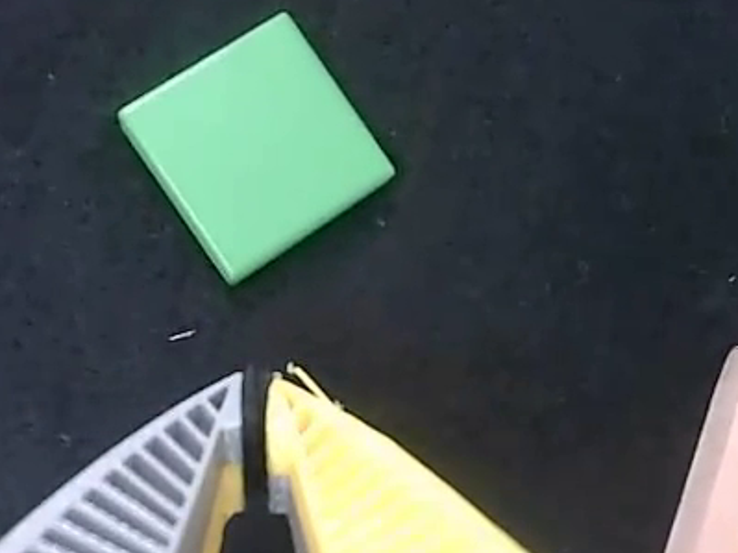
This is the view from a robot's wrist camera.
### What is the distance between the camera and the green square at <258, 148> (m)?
Depth: 0.143 meters.

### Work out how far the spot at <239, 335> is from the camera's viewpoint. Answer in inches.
5.8 inches.

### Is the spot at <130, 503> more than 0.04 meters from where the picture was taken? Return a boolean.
True

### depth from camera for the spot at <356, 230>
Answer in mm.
152 millimeters or so.

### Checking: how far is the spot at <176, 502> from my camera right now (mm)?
I'd say 102 millimeters.

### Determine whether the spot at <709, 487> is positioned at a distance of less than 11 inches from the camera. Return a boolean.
True

